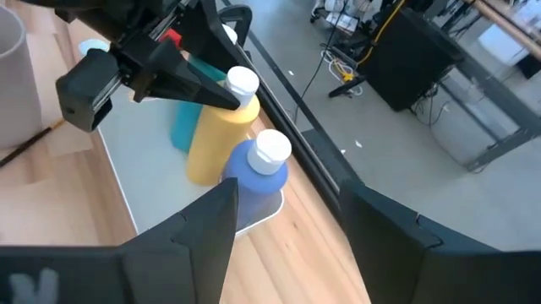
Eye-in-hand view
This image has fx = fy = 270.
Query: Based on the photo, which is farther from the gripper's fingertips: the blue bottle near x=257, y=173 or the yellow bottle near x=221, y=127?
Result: The yellow bottle
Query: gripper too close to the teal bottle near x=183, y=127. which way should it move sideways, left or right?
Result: Right
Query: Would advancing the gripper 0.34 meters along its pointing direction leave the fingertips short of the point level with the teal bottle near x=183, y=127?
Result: Nope
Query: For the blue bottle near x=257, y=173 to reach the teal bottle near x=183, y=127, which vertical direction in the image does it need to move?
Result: Up
